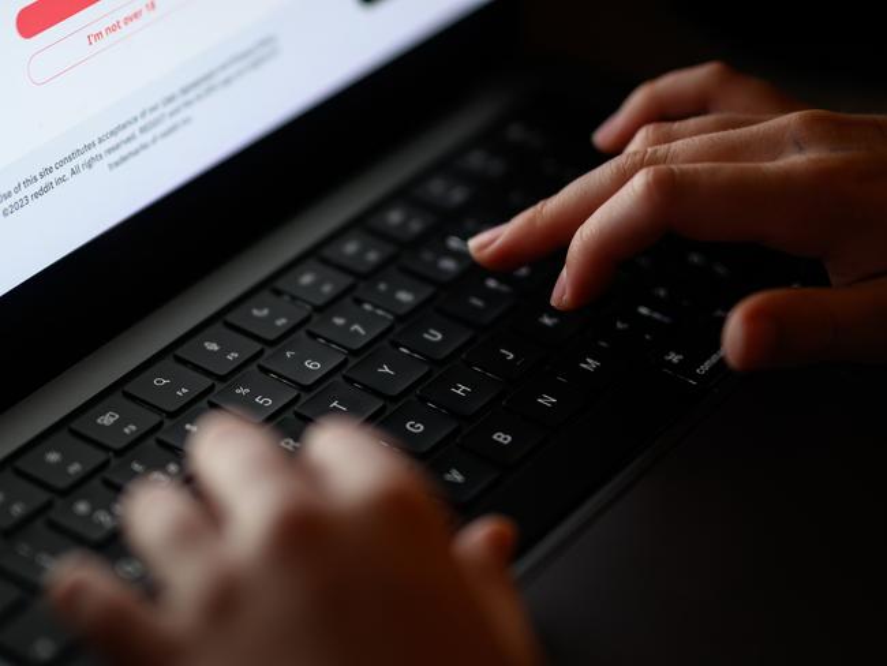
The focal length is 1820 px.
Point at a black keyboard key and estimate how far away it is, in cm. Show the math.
Location: (586, 453)
Edge pixels: (466, 516), (684, 382)
Size in pixels = sqrt((684 - 466)^2 + (516 - 382)^2) = 256 px
True size: about 7.8 cm
Distance = focal length * true size / size in pixels = 1820 * 7.8 / 256 = 55.5 cm
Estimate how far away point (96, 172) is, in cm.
57.6
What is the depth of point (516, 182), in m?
0.671
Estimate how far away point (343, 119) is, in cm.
66.6
